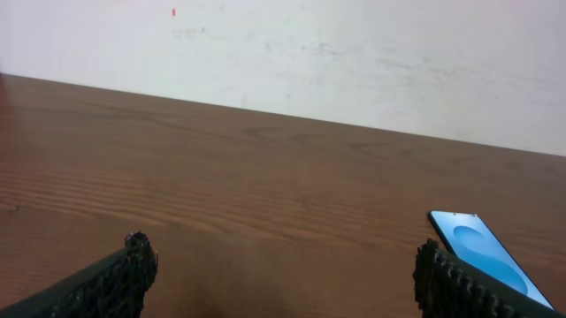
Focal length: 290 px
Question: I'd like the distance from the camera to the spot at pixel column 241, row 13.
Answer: 0.528m.

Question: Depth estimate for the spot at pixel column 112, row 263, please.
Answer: 0.080m.

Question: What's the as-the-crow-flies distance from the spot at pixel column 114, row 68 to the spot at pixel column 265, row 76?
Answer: 0.312m.

